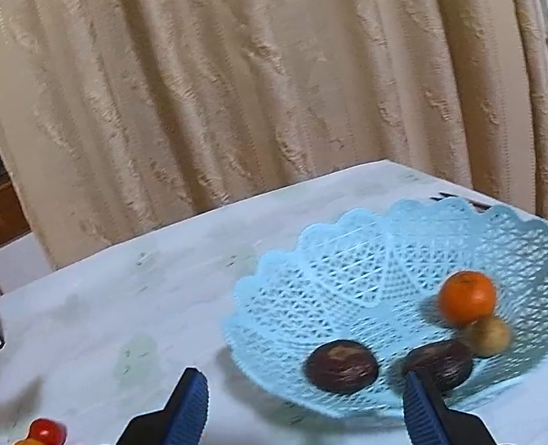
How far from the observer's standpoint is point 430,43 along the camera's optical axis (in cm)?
77.4

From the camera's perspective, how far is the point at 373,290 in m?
0.311

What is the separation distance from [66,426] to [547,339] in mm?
336

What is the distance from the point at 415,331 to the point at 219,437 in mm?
144

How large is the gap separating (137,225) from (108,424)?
48.5 cm

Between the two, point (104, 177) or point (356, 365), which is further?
point (104, 177)

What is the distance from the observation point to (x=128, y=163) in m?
0.676

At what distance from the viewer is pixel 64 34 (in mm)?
600

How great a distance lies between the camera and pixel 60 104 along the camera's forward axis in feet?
2.234

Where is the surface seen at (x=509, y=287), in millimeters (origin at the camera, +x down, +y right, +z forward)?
(41, 158, 247)

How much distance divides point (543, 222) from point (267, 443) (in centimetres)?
22.3

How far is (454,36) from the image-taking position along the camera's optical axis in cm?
81.8

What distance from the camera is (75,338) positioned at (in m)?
0.396

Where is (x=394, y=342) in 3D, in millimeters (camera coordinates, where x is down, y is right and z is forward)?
(77, 78, 255)

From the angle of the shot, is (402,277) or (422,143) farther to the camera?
(422,143)

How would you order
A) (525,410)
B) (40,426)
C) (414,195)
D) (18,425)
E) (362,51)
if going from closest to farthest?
(525,410) < (40,426) < (18,425) < (414,195) < (362,51)

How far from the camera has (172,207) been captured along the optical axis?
83.5 cm

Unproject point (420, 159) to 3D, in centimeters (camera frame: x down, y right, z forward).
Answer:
(-14.5, 32.3, 88.5)

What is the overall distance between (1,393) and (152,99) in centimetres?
59.2

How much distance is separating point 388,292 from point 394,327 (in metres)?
0.043

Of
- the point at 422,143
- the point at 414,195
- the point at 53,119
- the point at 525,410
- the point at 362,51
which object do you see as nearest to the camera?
the point at 525,410

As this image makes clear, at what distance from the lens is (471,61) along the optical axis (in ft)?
2.677
